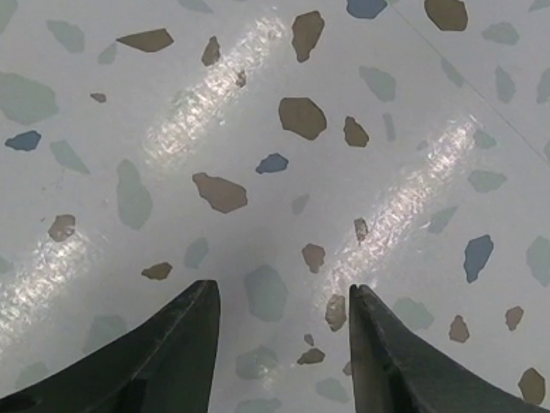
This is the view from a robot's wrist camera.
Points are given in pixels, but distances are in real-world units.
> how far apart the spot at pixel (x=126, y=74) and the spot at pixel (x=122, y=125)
1.8 centimetres
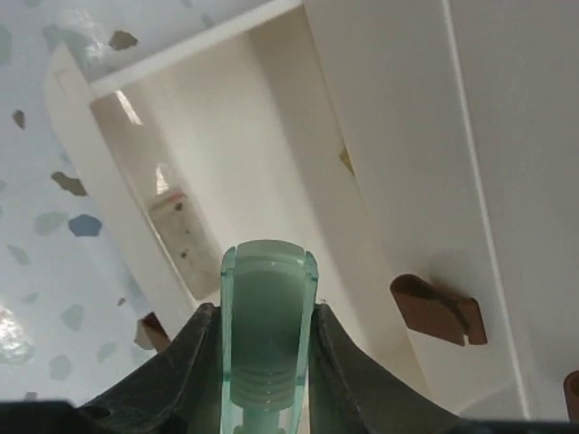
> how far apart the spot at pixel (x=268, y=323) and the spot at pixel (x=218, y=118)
15.4 centimetres
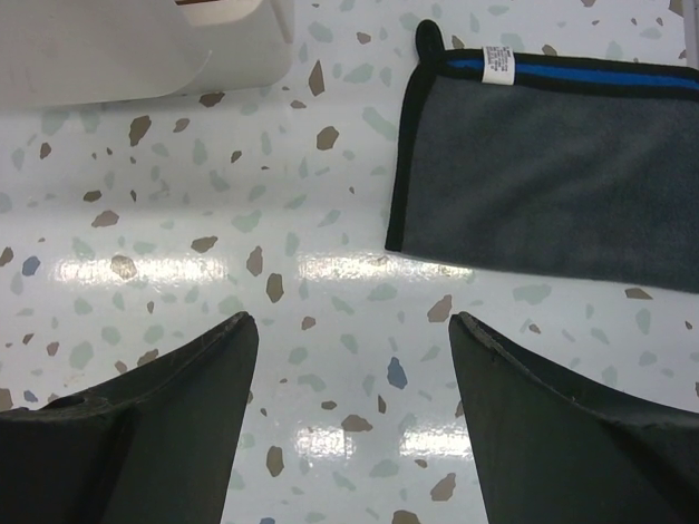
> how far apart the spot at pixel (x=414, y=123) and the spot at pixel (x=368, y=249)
9.3 centimetres
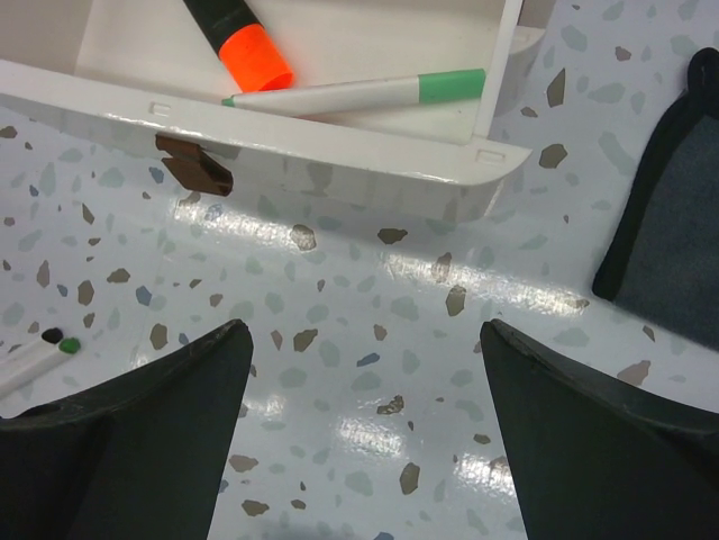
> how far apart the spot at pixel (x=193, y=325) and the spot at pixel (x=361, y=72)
20.9 centimetres
